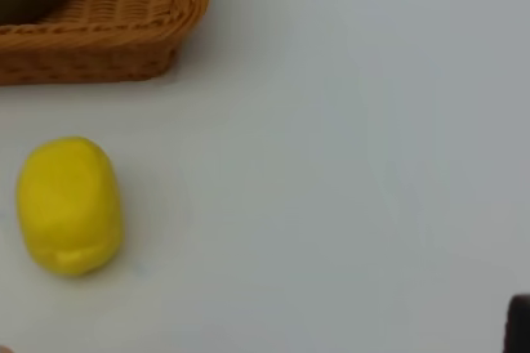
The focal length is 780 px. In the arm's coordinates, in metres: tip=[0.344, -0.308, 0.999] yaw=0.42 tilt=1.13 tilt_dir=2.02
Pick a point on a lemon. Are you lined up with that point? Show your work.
Lemon: pixel (70, 204)
Spot straight below the gripper: below the image
Offset right in the image ≈ -0.078 m
Offset up in the image ≈ 0.193 m
Image right, in the arm's axes = (cos(yaw), sin(yaw)) = (cos(0.42), sin(0.42)) = (0.913, 0.408)
Image up, in the arm's axes = (-sin(yaw), cos(yaw)) = (-0.408, 0.913)
Move = offset right * image right + offset up * image up = -0.078 * (0.913, 0.408) + 0.193 * (-0.408, 0.913) = (-0.150, 0.144) m
New position = tip + move = (0.344, -0.308) + (-0.150, 0.144) = (0.194, -0.164) m
Distance to move = sqrt((-0.150)^2 + 0.144^2) = 0.208 m
Lined up (within 0.02 m)? 0.208 >= 0.02, so no
